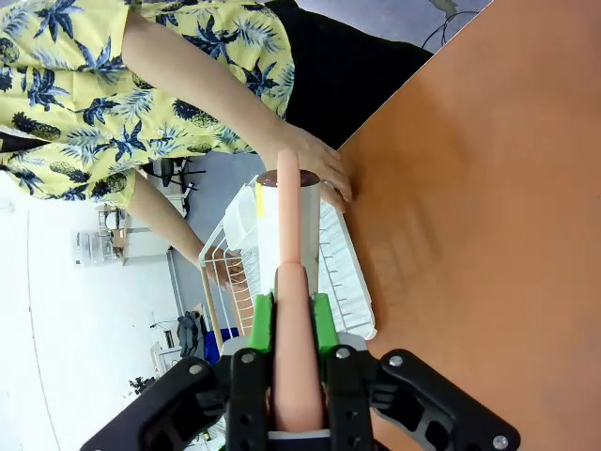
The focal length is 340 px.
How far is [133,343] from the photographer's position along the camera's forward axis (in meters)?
4.909

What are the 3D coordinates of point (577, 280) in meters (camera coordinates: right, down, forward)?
(0.300, 0.053, 0.279)

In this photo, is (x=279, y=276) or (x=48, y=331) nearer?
(x=279, y=276)

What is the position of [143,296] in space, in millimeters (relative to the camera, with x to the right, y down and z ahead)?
(-2704, 1108, 5338)

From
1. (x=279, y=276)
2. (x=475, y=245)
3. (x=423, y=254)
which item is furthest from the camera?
(x=423, y=254)

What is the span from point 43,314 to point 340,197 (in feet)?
18.443

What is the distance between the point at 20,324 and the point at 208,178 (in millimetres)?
3835

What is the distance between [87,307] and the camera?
15.284 ft

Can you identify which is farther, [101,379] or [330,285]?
[101,379]

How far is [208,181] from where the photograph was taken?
410.9cm

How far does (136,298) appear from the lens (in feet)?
17.213

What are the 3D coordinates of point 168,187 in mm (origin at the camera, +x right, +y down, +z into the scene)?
(-1821, -604, 4418)

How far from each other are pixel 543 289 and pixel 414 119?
0.952 ft

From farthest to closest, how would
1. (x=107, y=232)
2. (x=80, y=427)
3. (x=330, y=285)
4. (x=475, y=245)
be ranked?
(x=107, y=232), (x=80, y=427), (x=330, y=285), (x=475, y=245)

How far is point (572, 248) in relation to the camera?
0.935ft

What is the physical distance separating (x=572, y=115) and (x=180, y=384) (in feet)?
1.350

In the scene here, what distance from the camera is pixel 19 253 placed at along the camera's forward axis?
4169 mm

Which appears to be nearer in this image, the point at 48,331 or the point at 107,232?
the point at 48,331

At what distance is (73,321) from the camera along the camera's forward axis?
174.43 inches

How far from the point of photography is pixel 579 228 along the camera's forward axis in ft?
0.906

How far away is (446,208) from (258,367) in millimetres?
390

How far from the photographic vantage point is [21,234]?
14.033 feet

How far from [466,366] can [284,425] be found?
405mm
